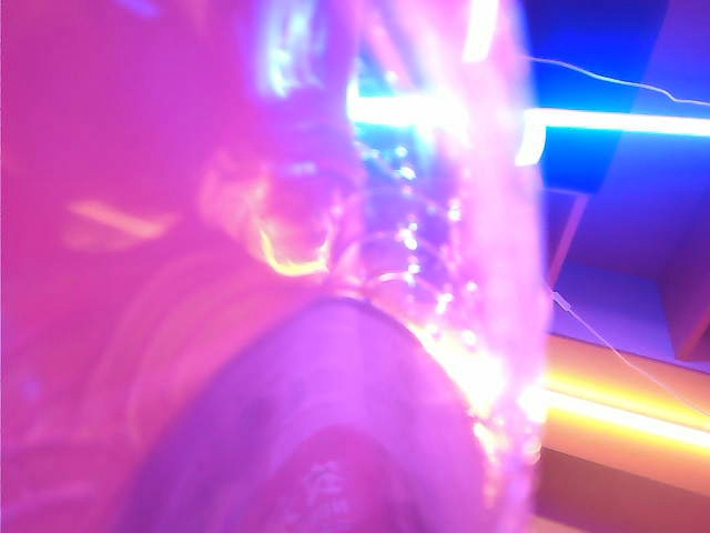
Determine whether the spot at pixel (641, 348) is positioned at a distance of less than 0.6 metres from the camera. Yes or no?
no
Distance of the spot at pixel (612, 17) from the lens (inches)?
37.1 inches
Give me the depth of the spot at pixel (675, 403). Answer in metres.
1.476 metres
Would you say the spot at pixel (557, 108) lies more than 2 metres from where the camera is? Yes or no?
no
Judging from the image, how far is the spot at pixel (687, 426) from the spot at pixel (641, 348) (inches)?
9.8 inches
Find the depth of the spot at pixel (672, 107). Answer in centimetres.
125.6 centimetres
